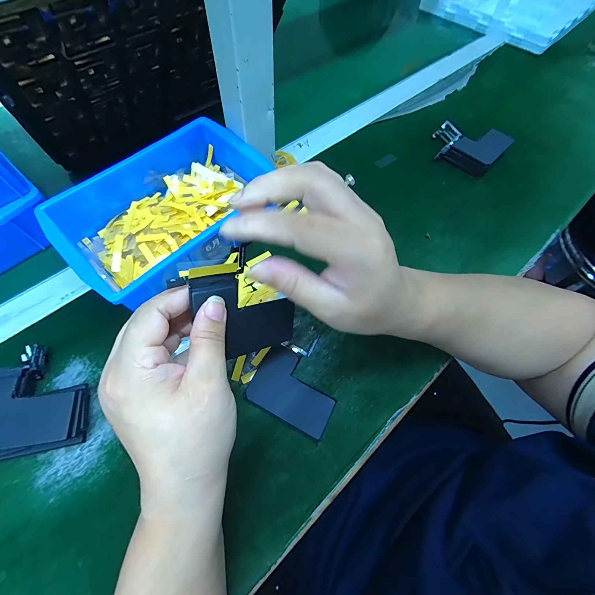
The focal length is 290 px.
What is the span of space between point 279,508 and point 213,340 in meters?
0.156

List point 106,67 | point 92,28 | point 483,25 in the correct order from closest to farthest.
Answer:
point 92,28
point 106,67
point 483,25

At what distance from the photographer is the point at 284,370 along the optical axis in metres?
0.267

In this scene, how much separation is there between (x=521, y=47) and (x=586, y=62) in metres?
0.160

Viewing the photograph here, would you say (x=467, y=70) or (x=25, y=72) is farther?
(x=467, y=70)

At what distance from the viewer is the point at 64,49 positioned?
224 millimetres

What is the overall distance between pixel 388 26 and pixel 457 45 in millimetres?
1029

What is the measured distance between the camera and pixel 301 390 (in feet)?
0.848

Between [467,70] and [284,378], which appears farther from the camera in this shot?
[467,70]

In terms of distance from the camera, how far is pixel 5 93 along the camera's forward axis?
0.745 ft

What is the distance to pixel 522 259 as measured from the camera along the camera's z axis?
348 mm

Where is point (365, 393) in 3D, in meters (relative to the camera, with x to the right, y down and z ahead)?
(0.063, 0.089, 0.264)

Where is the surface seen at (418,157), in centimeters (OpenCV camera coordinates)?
(17.5, -20.2, 41.6)

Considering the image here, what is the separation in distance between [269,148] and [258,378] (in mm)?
261

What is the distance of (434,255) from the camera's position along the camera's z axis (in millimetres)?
342

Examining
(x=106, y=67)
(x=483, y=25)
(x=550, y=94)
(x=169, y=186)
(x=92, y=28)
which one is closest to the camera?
(x=92, y=28)

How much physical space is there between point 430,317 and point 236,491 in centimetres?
19.8

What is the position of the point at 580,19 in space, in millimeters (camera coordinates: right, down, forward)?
(594, -583, 603)

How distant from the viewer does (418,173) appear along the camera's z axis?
1.294 ft

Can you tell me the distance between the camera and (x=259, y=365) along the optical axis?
0.270 m

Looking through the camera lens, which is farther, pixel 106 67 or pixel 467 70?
pixel 467 70

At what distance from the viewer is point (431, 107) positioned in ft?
1.538

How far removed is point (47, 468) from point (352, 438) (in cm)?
24.7
